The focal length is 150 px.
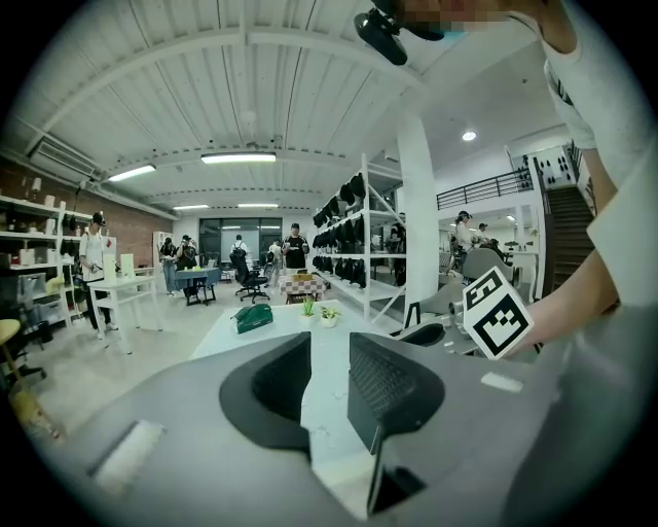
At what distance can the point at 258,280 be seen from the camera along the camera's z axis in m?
3.172

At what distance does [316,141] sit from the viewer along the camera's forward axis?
219.3 cm

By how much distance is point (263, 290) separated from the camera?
4.067m

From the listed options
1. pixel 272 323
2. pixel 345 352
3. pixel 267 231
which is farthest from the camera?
pixel 267 231

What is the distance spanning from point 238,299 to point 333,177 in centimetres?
365.2

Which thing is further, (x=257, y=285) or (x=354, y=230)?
(x=257, y=285)

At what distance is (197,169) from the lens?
2.357 m

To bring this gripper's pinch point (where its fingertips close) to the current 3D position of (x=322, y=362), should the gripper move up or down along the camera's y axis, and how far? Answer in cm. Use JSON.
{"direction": "down", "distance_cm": 22.5}

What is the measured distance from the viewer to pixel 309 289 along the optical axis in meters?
2.196

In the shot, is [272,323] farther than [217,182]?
No

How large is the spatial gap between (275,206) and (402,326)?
4.598m

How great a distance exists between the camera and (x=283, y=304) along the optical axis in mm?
3025

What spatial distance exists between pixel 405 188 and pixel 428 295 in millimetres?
1083

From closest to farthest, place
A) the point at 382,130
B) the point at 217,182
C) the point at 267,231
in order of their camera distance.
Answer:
the point at 382,130 → the point at 217,182 → the point at 267,231

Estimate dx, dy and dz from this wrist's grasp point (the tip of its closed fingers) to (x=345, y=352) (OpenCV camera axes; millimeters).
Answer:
(37, 221, 307)

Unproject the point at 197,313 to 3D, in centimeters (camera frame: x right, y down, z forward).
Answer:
(-237.9, 96.5, 220.0)

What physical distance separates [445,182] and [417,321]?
773.7 centimetres

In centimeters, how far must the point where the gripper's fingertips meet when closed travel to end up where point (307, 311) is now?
50.9

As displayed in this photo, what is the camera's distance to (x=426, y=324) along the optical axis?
0.710ft

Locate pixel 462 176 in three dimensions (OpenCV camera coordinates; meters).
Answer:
(5.678, -3.600, 5.035)

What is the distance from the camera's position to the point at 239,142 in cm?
193.9

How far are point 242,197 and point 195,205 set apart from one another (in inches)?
57.36

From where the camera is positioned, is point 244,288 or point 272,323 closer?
point 272,323

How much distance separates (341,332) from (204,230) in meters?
5.418

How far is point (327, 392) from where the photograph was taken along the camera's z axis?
0.273 m

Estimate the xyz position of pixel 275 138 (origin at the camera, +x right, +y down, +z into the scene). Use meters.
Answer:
(-0.879, -1.917, 2.008)

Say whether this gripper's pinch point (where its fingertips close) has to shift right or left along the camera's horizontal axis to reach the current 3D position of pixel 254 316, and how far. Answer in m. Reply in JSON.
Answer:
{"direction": "left", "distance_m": 0.301}
